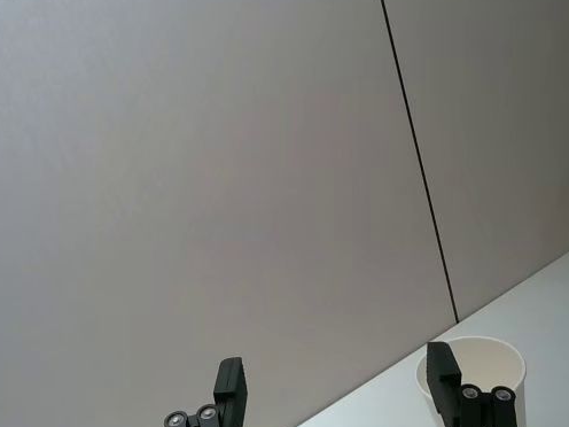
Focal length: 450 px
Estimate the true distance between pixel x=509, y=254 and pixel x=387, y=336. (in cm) 22.7
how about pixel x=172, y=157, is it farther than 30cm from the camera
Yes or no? Yes.
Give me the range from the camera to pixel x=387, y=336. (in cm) 55.8
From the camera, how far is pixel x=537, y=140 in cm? 61.5
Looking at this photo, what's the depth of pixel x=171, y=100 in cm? 42.5
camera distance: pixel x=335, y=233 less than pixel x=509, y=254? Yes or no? Yes.
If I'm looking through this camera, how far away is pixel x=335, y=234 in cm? 51.1
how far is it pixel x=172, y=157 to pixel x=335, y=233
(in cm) 19.6
